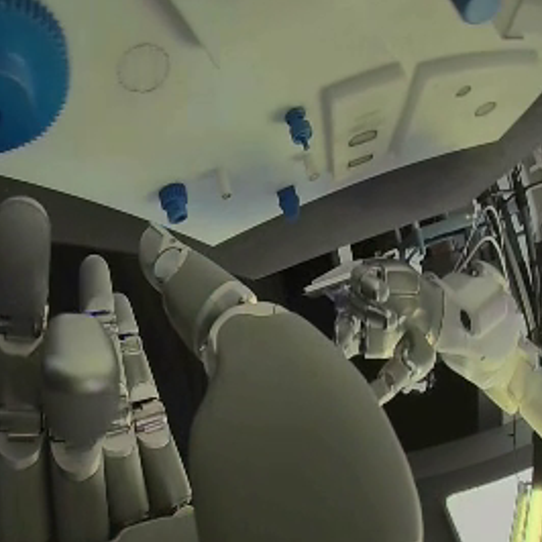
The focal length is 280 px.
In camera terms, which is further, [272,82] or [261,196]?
[261,196]

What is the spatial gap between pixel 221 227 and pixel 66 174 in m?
0.194

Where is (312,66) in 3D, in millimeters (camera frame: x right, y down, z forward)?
(26, -89, 141)

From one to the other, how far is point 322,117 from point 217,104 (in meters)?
0.079

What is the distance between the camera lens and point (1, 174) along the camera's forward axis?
9.7 cm

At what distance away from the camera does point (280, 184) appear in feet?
0.877

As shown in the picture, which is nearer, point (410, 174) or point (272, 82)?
point (272, 82)

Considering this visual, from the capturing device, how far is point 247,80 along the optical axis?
0.136 meters

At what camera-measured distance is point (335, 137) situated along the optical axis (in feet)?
0.669

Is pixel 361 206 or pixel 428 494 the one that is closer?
pixel 361 206

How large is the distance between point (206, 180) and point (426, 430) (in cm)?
315.9

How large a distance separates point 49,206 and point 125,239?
10.3 centimetres

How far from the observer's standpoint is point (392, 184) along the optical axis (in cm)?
36.4

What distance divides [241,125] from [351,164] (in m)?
0.124

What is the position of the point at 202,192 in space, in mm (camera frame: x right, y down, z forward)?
(-55, -54, 228)

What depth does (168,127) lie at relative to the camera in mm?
143

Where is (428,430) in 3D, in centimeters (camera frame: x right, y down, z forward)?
(173.1, 119.7, 250.9)

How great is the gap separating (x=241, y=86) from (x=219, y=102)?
14 mm

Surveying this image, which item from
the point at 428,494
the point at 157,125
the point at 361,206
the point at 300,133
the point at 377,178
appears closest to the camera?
the point at 157,125

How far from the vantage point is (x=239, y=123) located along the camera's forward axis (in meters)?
0.166

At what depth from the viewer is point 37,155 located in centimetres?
10.6

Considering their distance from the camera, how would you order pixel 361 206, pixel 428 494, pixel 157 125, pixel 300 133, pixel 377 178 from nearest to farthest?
pixel 157 125, pixel 300 133, pixel 377 178, pixel 361 206, pixel 428 494

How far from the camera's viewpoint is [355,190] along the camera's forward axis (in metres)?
0.351
